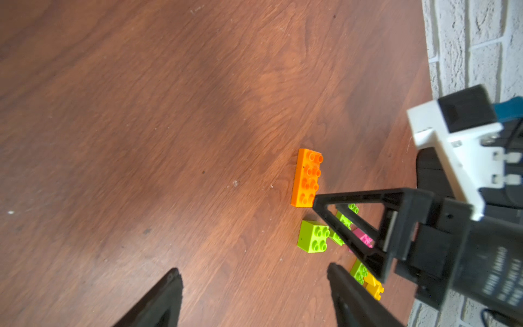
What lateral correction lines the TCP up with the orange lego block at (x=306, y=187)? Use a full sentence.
I need to move sideways to line up with the orange lego block at (x=306, y=187), and the move is 5.7 centimeters to the right.
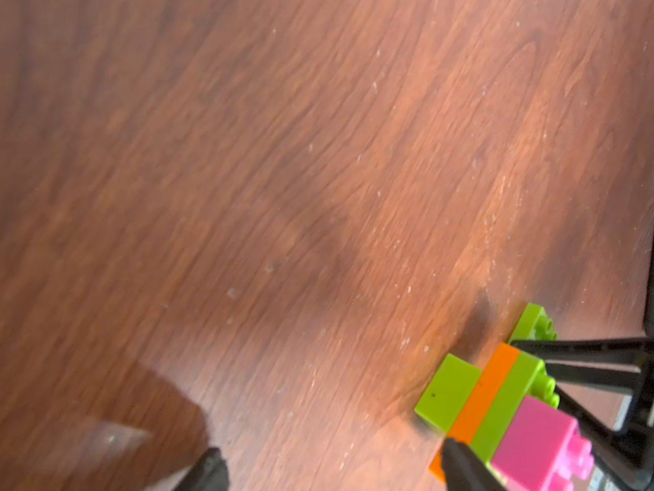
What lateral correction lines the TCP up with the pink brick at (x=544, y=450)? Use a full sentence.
I need to move sideways to line up with the pink brick at (x=544, y=450), and the move is 8.2 centimeters to the right.
